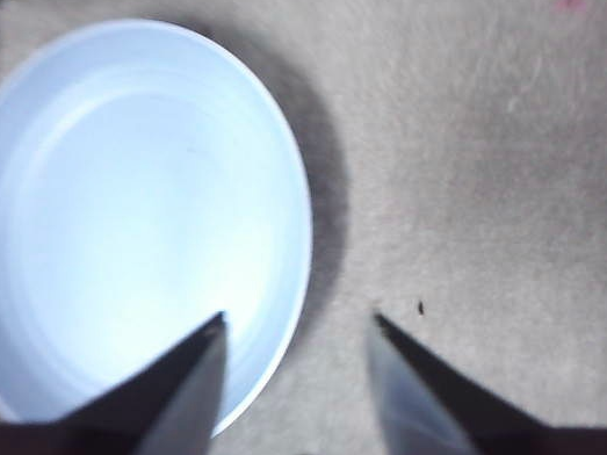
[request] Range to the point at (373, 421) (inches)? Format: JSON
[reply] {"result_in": 9}
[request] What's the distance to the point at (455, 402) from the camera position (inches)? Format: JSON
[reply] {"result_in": 3}
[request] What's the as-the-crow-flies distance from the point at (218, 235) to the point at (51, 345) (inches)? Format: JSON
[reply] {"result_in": 4}
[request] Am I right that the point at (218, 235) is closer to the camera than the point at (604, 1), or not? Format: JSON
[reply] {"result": false}
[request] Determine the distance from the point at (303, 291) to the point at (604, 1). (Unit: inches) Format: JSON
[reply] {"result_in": 6}
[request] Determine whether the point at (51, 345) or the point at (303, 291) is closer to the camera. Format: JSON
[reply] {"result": "point at (303, 291)"}
